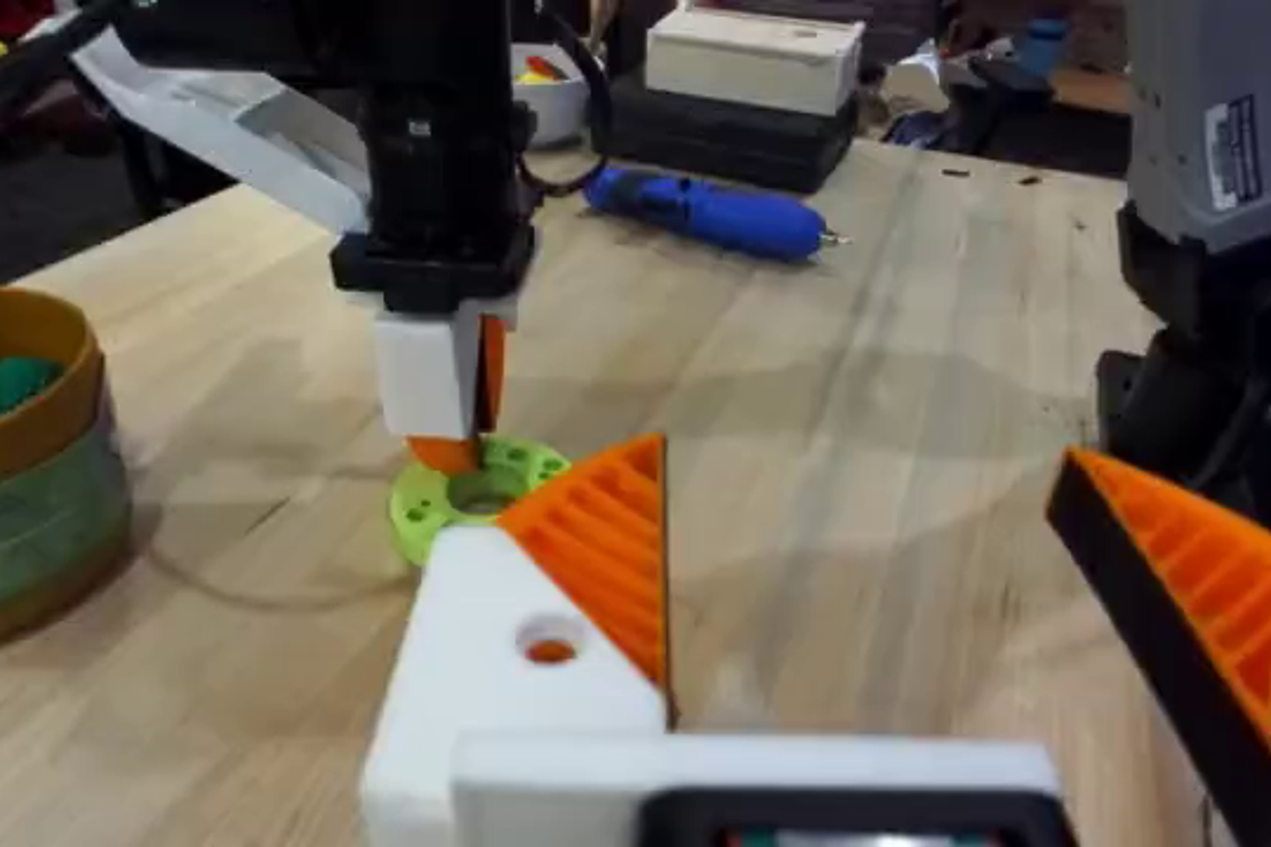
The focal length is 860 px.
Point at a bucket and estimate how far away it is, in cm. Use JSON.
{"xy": [8, 474], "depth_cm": 30.9}
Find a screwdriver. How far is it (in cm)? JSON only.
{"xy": [702, 215], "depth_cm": 66.8}
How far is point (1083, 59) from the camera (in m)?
1.77
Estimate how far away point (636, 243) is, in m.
0.68
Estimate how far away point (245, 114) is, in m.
0.32
